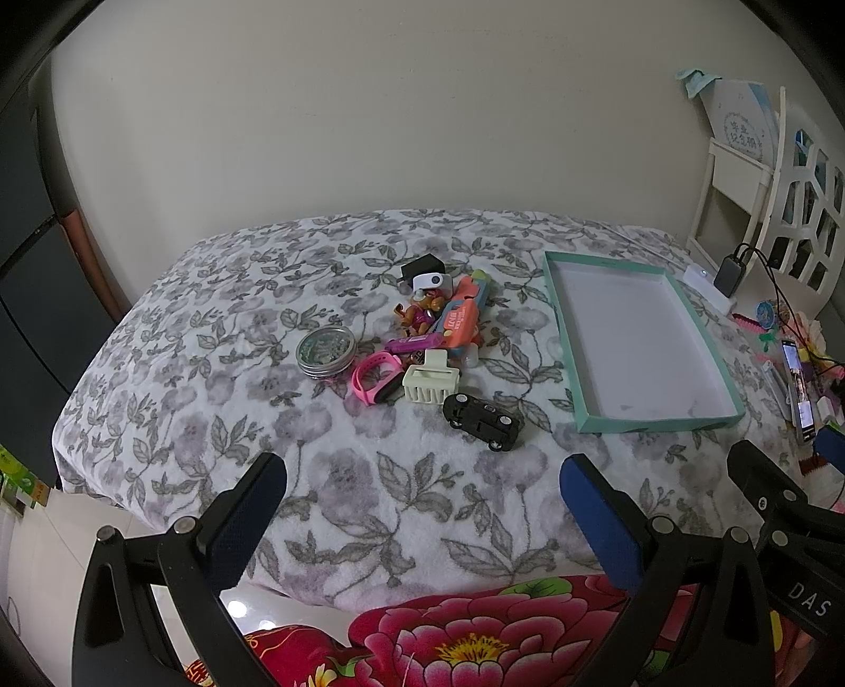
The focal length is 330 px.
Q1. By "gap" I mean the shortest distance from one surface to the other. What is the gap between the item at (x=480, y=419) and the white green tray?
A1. 0.061 m

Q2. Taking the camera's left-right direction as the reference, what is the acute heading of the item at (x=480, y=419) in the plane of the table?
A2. 36 deg

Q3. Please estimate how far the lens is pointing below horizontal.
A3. 45 deg

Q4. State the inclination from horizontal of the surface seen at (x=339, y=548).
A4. 0 deg

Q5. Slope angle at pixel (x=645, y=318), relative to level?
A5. 0 deg

